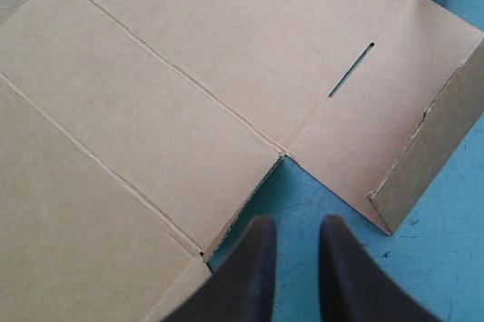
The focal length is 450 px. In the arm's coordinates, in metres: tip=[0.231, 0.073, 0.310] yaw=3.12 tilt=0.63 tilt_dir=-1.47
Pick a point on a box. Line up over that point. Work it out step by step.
Box: pixel (182, 52)
Where the gripper would land: (314, 252)
Offset right in the image: about -0.118 m
Offset up in the image: about 0.168 m
Image right, in the arm's axes = (cos(yaw), sin(yaw)) = (cos(3.12), sin(3.12)) = (-1.000, 0.022)
Image up, in the arm's axes = (-sin(yaw), cos(yaw)) = (-0.022, -1.000)
Move = offset right * image right + offset up * image up = -0.118 * (-1.000, 0.022) + 0.168 * (-0.022, -1.000) = (0.114, -0.171) m
Goal = tip + move = (0.231, 0.073) + (0.114, -0.171) = (0.345, -0.098) m
Distance to move = sqrt(0.114^2 + (-0.171)^2) = 0.206 m
Lined up before the move (within 0.02 m)? 0.206 >= 0.02, so no
